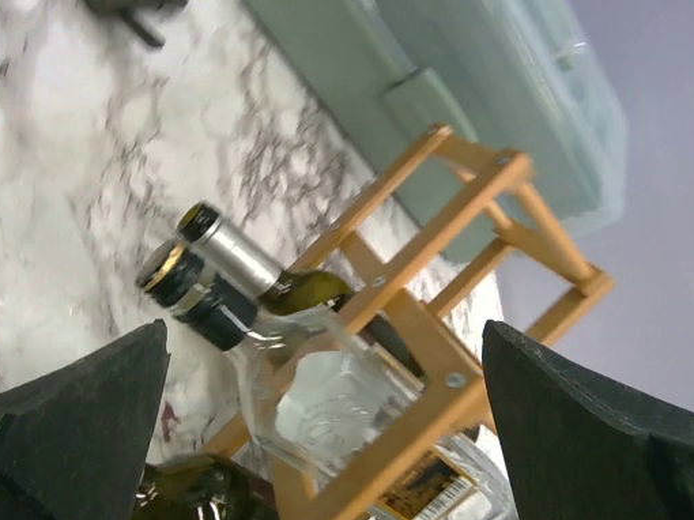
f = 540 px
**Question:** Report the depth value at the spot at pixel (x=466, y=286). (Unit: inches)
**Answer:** 18.2 inches

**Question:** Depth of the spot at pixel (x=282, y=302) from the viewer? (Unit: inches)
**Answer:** 14.2 inches

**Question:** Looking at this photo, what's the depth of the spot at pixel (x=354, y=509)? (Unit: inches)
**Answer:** 9.0 inches

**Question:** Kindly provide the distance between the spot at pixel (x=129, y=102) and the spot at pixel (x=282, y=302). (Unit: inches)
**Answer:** 8.1 inches

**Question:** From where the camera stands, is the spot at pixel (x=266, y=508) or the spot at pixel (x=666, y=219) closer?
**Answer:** the spot at pixel (x=266, y=508)

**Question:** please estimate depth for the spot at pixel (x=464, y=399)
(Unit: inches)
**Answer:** 8.8 inches

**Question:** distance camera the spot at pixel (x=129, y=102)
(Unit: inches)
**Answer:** 16.3 inches

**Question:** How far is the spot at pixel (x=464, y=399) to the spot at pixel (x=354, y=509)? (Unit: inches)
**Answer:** 2.7 inches

